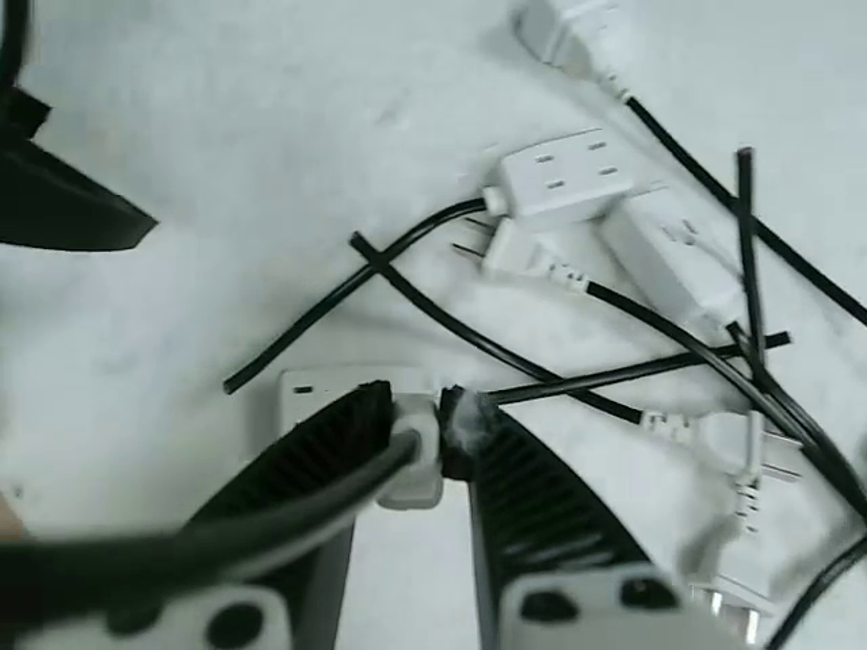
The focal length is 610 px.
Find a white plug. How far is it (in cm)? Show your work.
Location: (556, 183)
Edges: (486, 203), (624, 164)
Span in pixels = √((624 − 486)² + (203 − 164)²) = 143 px
Real span ≈ 5.5 cm
Depth = focal length × real span / span in pixels = 610 × 5.5 / 143 = 23.5 cm
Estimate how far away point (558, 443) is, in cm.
21.8
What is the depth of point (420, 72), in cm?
27.8
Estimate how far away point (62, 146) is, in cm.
25.8
